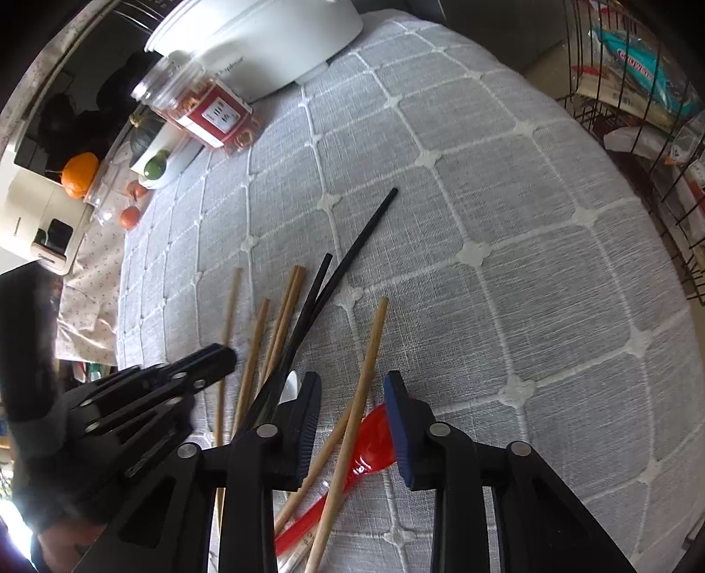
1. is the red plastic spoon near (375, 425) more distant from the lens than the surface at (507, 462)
Yes
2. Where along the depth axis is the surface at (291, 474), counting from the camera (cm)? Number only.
6.6
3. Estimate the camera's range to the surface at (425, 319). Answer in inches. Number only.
5.1
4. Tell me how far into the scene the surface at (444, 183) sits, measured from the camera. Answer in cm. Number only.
13.8
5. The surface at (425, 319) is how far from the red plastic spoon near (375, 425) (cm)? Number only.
5.7
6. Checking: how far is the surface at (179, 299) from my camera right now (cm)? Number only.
22.9
